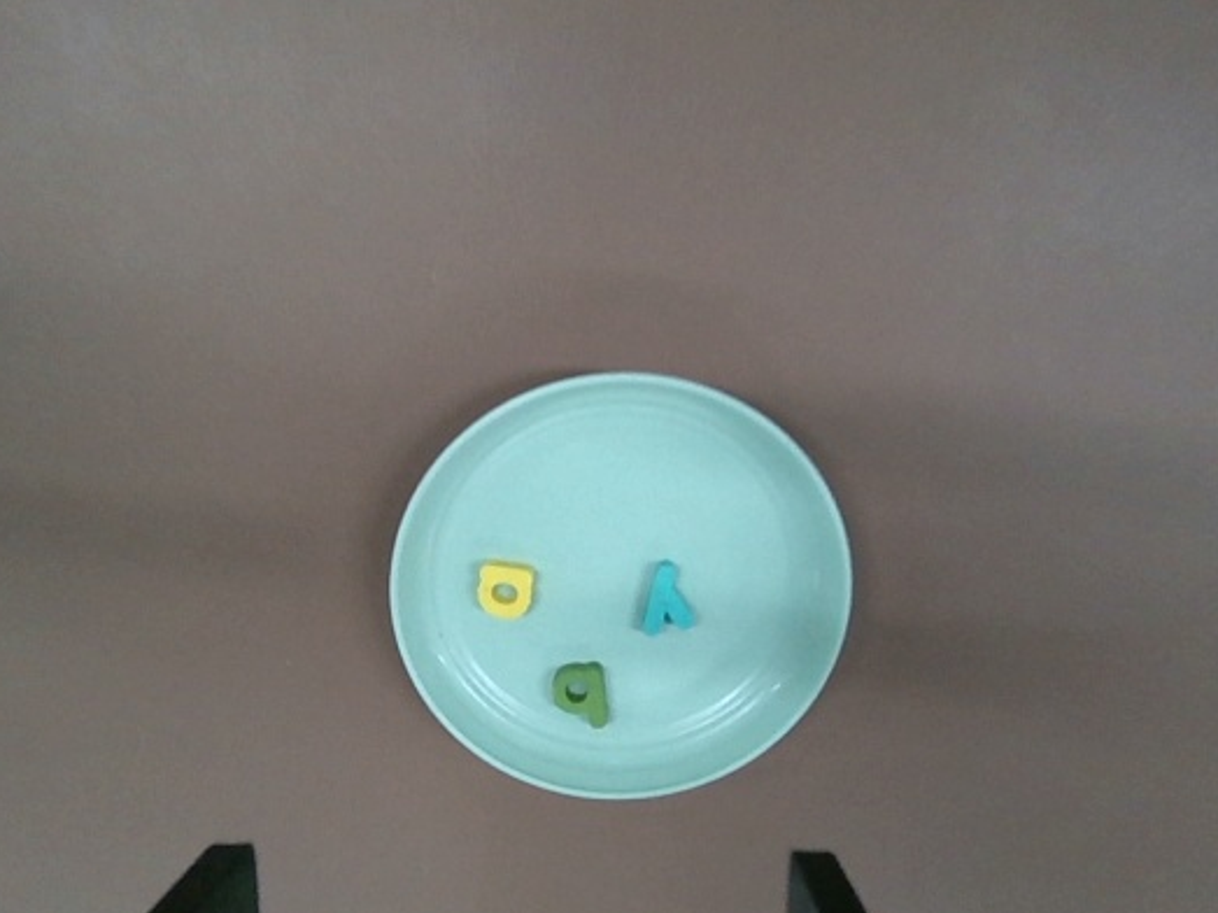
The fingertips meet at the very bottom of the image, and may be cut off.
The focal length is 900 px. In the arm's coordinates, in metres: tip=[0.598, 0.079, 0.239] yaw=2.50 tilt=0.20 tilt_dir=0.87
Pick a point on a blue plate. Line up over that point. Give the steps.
Blue plate: at (592, 480)
Spot straight below the gripper: (565, 504)
Gap right in the picture ~ 0.012 m
Gap up in the picture ~ 0.010 m
Picture right, in the arm's axes = (cos(yaw), sin(yaw)) = (cos(2.50), sin(2.50)) = (-0.801, 0.598)
Picture up, in the arm's axes = (-sin(yaw), cos(yaw)) = (-0.598, -0.801)
Move = gap right * picture right + gap up * picture up = 0.012 * (-0.801, 0.598) + 0.010 * (-0.598, -0.801) = (-0.016, -0.001) m
Goal = tip + move = (0.598, 0.079) + (-0.016, -0.001) = (0.582, 0.078) m
Distance to move = sqrt((-0.016)**2 + (-0.001)**2) = 0.016 m
Lined up to begin with (within 0.02 m)? 0.016 < 0.02, so yes
